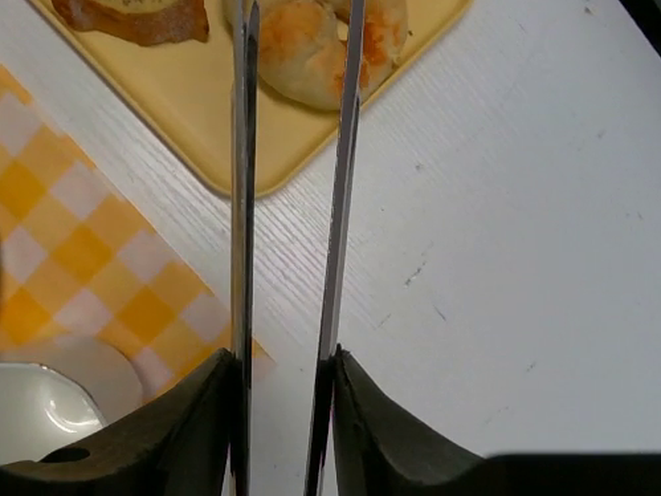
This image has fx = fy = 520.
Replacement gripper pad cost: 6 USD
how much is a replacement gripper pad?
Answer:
6 USD
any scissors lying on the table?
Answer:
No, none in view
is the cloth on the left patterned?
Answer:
Yes, it has a checked pattern.
Say whether the golden round bun near <294, 49> is less than 10 cm from the pincer tips. (yes/no)
Answer:
no
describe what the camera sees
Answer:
Two gripper fingers reach over a scuffed white table with baked goods on a yellow tray, an orange and white checked cloth and a white dish-like item at the lower left.
